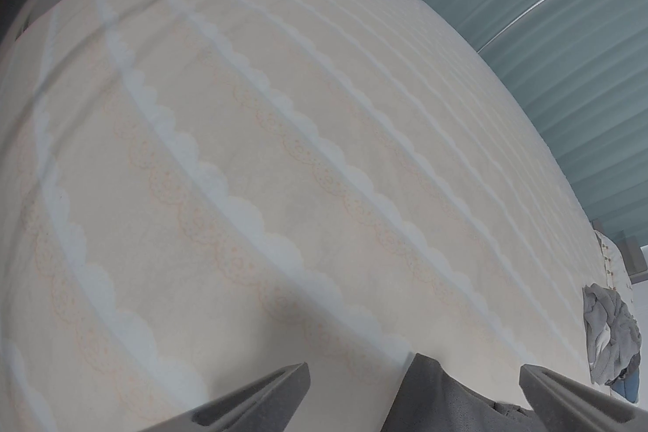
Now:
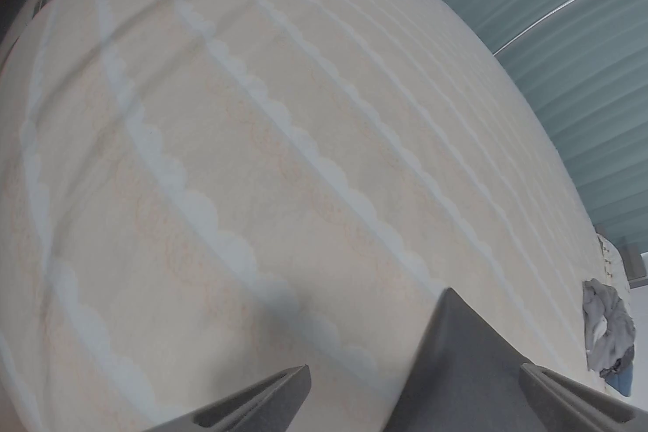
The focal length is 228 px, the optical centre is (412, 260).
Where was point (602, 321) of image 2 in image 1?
[605, 330]
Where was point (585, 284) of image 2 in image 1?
[585, 290]
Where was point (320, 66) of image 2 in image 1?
[245, 78]
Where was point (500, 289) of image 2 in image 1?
[482, 327]
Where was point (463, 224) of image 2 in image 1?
[430, 254]
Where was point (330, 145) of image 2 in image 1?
[243, 179]
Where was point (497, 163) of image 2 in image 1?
[479, 169]
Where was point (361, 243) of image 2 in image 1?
[280, 306]
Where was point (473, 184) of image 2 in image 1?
[445, 199]
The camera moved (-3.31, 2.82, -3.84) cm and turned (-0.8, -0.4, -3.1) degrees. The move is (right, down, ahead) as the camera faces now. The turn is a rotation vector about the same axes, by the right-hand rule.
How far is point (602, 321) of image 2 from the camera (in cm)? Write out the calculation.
Same point in image 1: (605, 330)
Lens distortion: too large to triangulate
Depth ≈ 44.2 cm
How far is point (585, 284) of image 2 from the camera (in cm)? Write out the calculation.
Same point in image 1: (585, 290)
Lens distortion: too large to triangulate
Depth ≈ 50.3 cm
